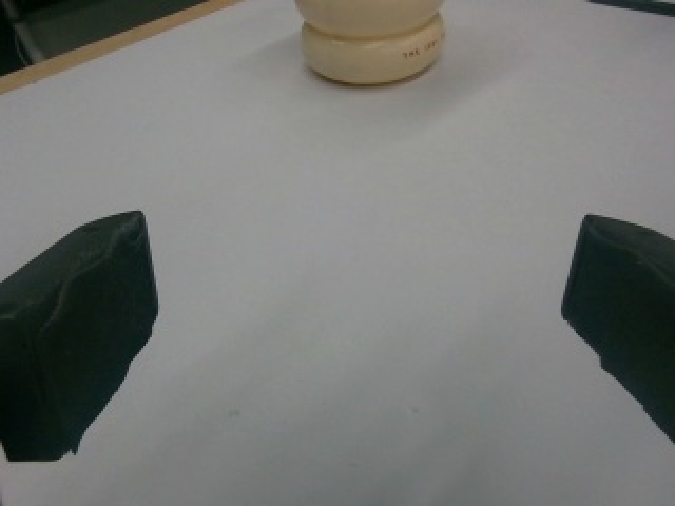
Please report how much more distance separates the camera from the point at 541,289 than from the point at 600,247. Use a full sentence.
Along the optical axis, the point at 541,289 lies beyond the point at 600,247 by 0.107 meters.
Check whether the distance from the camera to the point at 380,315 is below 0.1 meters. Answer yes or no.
No.
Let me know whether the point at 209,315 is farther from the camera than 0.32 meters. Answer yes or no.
No.
